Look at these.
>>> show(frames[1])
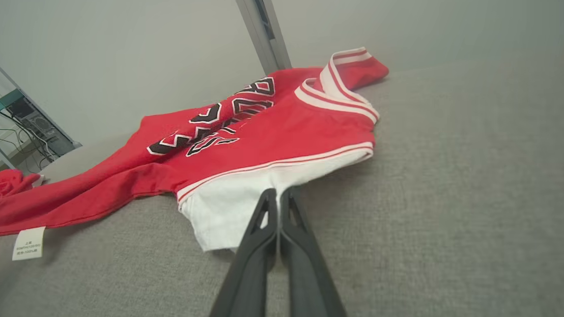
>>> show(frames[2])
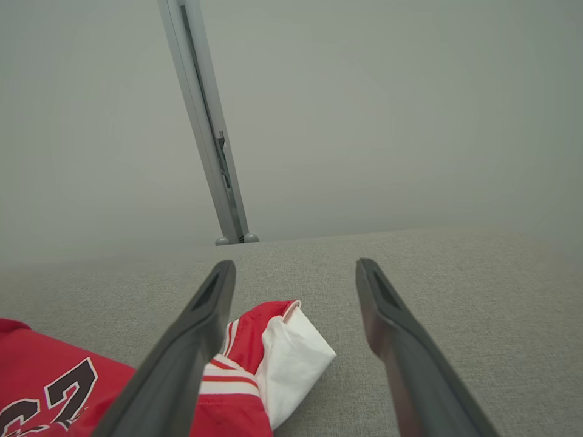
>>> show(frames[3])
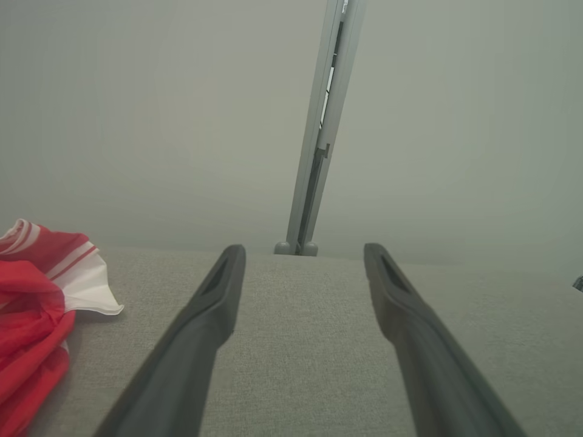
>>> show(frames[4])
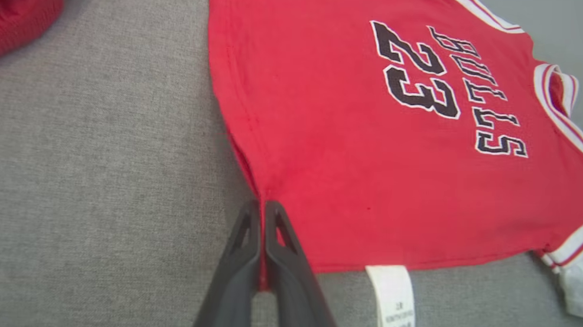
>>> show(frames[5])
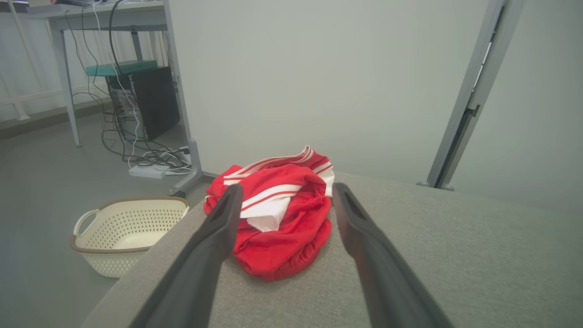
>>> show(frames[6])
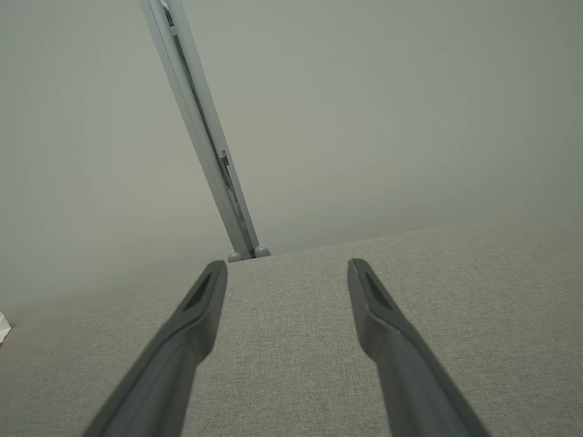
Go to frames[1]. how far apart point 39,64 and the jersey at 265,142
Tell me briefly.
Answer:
~103.2 centimeters
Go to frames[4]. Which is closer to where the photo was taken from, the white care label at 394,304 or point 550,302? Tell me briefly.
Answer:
the white care label at 394,304
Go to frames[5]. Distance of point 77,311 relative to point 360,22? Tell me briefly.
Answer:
roughly 109.4 centimeters
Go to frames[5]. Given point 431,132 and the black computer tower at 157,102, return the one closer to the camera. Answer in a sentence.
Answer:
Point 431,132 is closer.
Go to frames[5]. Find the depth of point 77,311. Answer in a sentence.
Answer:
Its depth is about 56.5 centimeters.
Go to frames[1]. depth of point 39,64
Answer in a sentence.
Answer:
The depth is 80.5 centimeters.
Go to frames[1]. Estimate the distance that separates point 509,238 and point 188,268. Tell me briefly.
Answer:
18.9 centimeters or so.
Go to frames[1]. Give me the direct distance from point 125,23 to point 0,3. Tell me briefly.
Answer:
43.2 centimeters or so.
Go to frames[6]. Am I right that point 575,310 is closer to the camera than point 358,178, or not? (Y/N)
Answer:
Y
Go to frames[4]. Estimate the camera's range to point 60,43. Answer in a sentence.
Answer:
It's roughly 16.1 centimeters from the lens.
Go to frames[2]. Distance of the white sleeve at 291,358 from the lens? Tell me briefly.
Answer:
About 18.1 centimeters.
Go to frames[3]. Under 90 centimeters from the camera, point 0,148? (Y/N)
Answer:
Y
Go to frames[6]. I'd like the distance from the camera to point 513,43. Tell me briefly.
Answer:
Looks like 56.4 centimeters.
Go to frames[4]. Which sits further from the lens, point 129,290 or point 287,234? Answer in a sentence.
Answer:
Point 129,290 lies farther out.
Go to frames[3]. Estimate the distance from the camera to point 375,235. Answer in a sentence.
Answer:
The camera is 80.1 centimeters from point 375,235.
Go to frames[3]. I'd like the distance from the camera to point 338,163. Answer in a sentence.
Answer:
That's 70.8 centimeters.
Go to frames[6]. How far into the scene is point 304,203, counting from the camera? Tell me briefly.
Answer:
Roughly 73.5 centimeters.
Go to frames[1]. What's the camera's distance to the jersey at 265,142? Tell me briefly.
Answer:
Maybe 22.5 centimeters.
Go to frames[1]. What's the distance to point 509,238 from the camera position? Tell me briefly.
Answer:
12.2 centimeters.
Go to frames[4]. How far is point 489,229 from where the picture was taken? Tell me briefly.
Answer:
About 22.0 centimeters.
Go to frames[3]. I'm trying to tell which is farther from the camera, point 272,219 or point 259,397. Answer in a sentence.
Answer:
Point 272,219 lies farther out.
